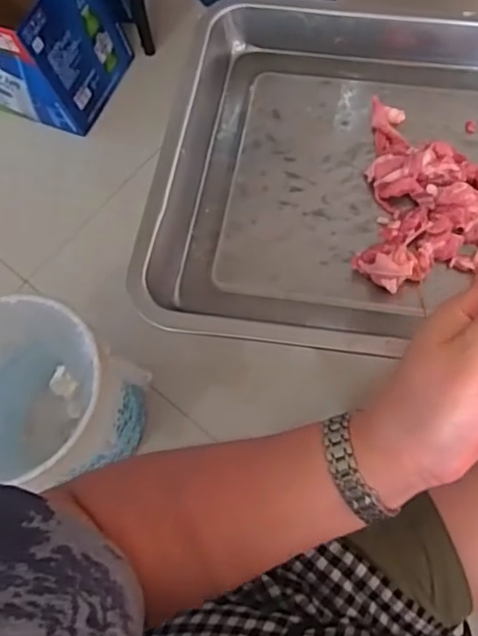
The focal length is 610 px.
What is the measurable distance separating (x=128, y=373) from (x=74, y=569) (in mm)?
573

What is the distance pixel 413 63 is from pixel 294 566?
41.7 centimetres

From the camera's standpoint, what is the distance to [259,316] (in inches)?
17.68

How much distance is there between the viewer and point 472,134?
460 mm

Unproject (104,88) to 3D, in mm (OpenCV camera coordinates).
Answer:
(-254, -445, 1192)

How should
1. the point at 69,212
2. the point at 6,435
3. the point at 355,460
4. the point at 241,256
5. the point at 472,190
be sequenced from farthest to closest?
the point at 69,212, the point at 6,435, the point at 241,256, the point at 472,190, the point at 355,460

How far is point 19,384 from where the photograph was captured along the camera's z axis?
970mm

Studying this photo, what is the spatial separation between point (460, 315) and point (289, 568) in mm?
262

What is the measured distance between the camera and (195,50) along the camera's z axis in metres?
0.478

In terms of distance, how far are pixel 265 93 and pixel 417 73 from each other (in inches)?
5.15

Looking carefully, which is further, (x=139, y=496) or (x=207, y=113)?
(x=207, y=113)

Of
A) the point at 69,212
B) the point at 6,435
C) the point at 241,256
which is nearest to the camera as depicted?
the point at 241,256

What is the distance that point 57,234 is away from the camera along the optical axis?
1.172 m

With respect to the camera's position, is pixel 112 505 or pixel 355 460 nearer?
pixel 355 460

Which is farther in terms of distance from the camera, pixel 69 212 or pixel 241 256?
pixel 69 212

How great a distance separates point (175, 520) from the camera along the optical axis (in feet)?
1.097

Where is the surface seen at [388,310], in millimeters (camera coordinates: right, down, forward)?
(105, -6, 421)

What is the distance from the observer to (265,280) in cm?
45.7

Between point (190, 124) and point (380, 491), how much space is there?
302 millimetres

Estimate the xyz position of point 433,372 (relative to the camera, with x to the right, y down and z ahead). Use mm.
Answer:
(90, 25, 278)

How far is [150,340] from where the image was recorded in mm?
980

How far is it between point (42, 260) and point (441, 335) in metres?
0.996

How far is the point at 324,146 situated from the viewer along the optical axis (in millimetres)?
477
